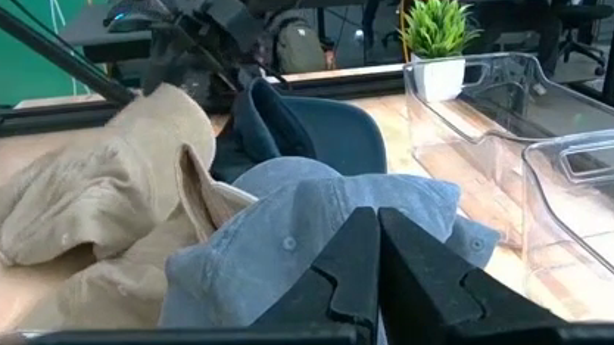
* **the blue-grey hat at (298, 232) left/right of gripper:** left
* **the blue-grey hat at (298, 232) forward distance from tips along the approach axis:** 13.2 centimetres
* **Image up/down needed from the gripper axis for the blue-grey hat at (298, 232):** down
